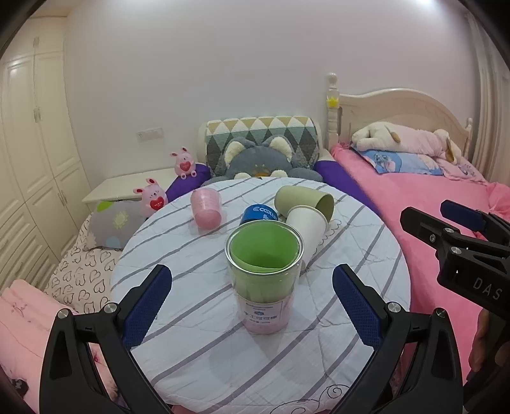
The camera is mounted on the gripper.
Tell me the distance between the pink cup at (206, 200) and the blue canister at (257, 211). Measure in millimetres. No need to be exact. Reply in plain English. Around 116 mm, point to point.
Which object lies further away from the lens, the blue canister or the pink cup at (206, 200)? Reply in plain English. That's the pink cup.
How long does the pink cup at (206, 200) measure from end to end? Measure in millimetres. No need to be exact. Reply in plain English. Around 86 mm, longest side.
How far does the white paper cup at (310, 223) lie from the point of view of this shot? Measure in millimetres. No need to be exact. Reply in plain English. It's roughly 290 mm from the lens.
